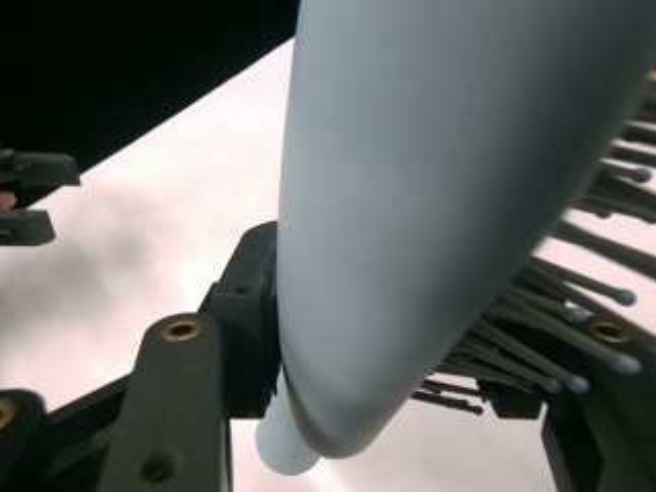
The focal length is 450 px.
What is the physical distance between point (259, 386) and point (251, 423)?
0.648 feet

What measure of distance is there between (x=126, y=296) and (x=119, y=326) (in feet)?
0.10

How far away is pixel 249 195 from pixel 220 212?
1.14 inches

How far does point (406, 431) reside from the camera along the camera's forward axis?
0.23 meters

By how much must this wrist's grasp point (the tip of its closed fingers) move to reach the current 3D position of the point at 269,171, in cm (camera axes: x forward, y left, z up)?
(30.1, 6.4, 7.6)

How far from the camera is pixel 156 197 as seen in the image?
1.414ft

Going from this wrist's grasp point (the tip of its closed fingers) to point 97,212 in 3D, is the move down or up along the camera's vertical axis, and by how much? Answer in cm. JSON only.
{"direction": "up", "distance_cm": 4.0}

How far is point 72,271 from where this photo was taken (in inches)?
15.30

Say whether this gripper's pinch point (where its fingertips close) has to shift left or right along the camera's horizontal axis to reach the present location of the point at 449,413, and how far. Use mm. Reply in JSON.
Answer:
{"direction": "right", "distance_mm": 54}

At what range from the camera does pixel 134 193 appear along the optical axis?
44.6 centimetres

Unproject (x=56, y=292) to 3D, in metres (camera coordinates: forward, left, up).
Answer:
(0.377, 0.229, -0.039)

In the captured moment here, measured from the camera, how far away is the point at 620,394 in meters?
0.06

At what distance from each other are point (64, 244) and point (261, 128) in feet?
0.72

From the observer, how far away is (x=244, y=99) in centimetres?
51.9

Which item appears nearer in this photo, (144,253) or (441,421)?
(441,421)

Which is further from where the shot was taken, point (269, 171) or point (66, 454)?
point (269, 171)

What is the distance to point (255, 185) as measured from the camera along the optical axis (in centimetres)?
40.5

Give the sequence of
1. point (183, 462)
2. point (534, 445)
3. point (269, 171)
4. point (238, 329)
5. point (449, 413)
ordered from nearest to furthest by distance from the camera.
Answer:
1. point (183, 462)
2. point (238, 329)
3. point (534, 445)
4. point (449, 413)
5. point (269, 171)

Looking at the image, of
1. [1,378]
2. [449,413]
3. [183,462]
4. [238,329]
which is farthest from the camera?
[1,378]

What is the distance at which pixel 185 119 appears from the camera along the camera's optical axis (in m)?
0.52

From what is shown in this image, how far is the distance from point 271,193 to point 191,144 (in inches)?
5.76

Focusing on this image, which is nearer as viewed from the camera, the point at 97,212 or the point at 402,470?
the point at 402,470

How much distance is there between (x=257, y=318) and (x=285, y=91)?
472 millimetres

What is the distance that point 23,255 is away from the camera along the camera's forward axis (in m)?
0.42

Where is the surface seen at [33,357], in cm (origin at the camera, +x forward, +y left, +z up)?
(33.3, 21.9, -8.3)

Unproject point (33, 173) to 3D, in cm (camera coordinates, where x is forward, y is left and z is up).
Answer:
(32.8, 21.6, 5.4)

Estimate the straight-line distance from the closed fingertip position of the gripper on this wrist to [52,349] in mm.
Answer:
317
